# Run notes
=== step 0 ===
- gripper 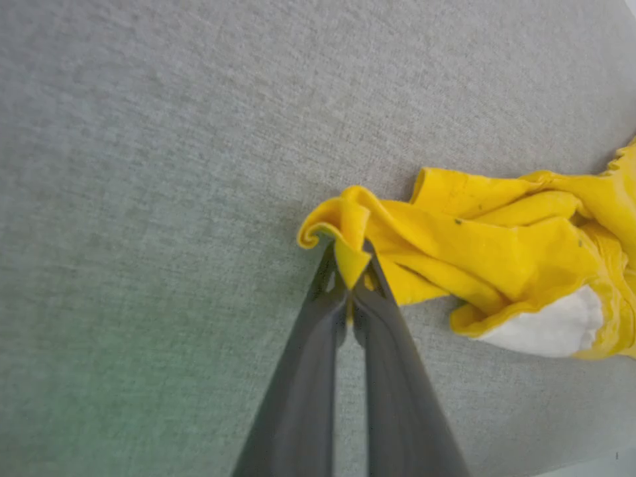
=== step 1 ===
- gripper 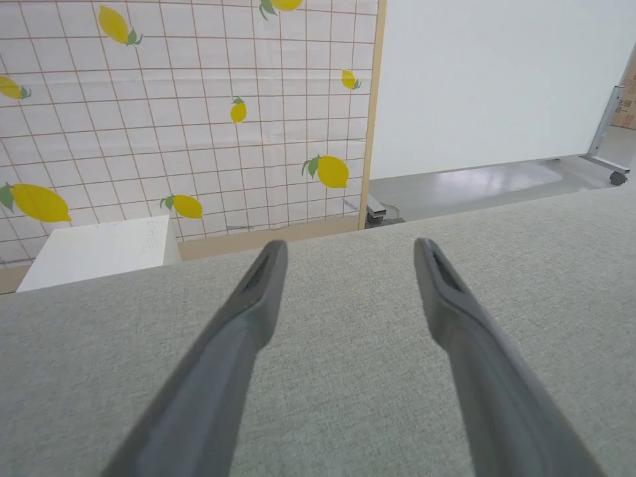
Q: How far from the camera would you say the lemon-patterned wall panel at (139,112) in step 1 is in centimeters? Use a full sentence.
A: The distance from the camera to the lemon-patterned wall panel at (139,112) in step 1 is 59.1cm.
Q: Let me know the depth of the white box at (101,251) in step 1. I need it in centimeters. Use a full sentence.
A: The white box at (101,251) in step 1 has a depth from the camera of 61.0cm.
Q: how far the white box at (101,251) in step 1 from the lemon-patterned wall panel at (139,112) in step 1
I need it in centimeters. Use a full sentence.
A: The segment joining the white box at (101,251) in step 1 and the lemon-patterned wall panel at (139,112) in step 1 has a length of 26.4cm.
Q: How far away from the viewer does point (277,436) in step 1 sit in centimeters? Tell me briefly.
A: The depth of point (277,436) in step 1 is 14.1cm.
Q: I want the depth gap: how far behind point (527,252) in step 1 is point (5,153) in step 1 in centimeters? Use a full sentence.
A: The difference in camera distance, point (5,153) in step 1 minus point (527,252) in step 1, is 30.2cm.
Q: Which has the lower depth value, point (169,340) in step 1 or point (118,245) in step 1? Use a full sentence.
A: In the depth comparison of point (169,340) in step 1 and point (118,245) in step 1, the closer one is point (169,340) in step 1.
